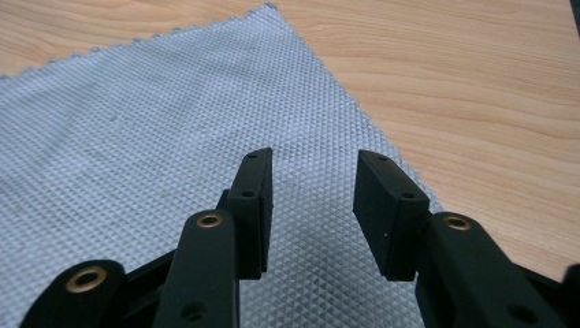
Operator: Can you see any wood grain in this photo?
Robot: Yes, on the tabletop.
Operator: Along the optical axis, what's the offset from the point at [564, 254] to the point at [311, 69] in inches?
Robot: The point at [311, 69] is farther by 2.5 inches.
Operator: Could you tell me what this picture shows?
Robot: Two dark gripper fingers are held open above a textured grey-blue cloth with a zigzag edge, lying on a light wood-grain surface.
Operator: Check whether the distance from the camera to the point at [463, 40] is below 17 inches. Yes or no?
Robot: Yes.
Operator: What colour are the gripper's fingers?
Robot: Black.
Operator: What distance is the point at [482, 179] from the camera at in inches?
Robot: About 5.6 inches from the camera.
